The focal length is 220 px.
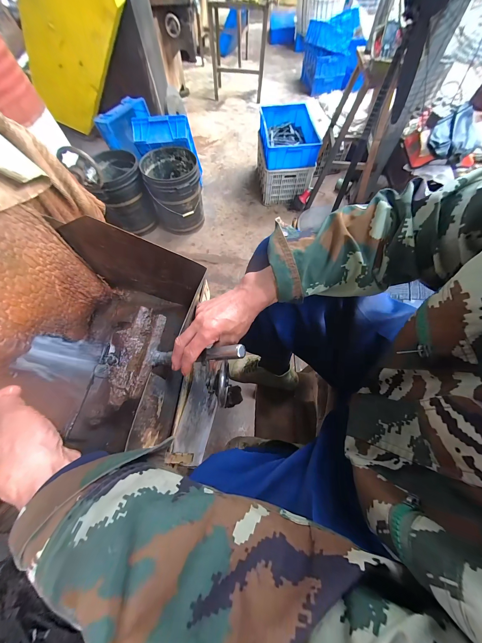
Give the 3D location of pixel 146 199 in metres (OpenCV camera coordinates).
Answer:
(-0.632, -0.816, 1.494)

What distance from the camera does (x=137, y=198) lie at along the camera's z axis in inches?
57.84

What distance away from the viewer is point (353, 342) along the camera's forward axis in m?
0.371

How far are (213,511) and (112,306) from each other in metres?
0.586

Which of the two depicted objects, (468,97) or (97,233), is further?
(468,97)

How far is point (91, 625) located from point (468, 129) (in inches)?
82.75

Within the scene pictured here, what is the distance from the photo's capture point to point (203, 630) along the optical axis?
0.130 meters

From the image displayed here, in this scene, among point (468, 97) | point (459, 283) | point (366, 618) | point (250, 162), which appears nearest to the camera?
point (366, 618)

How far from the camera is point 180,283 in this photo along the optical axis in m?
0.515

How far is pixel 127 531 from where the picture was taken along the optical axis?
0.520ft

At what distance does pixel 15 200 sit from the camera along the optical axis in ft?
1.235

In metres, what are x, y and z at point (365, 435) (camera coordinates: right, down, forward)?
(0.153, 0.140, 0.275)

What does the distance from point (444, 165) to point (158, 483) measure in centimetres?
190.9

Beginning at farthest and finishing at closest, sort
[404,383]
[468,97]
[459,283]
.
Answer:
[468,97] → [404,383] → [459,283]

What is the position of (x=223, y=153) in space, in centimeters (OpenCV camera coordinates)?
(-17.9, -169.3, 224.9)

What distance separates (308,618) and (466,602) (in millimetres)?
83

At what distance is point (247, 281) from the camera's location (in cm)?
34.0

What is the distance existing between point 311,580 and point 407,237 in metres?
0.319

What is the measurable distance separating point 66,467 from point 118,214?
5.623ft

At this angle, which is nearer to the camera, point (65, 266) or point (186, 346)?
point (186, 346)

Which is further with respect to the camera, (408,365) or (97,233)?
(97,233)

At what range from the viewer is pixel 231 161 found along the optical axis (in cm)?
220.6

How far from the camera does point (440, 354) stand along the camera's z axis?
218mm
